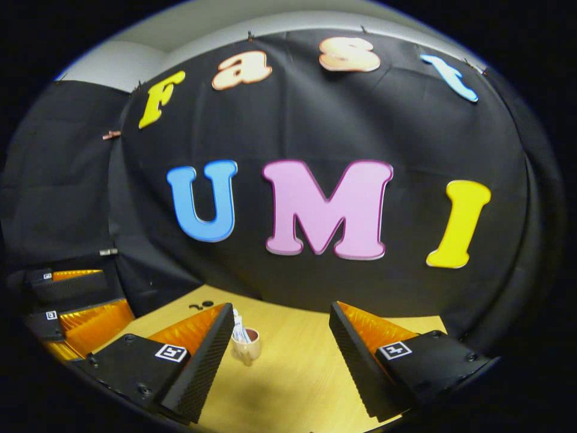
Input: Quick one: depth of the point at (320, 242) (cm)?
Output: 55 centimeters
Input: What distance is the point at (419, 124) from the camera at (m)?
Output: 0.42 meters
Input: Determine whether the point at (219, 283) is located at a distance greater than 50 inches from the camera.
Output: nope
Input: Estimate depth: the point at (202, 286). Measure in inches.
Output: 34 inches
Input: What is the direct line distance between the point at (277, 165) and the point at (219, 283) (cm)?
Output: 64 centimeters
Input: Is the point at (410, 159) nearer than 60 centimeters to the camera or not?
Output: yep
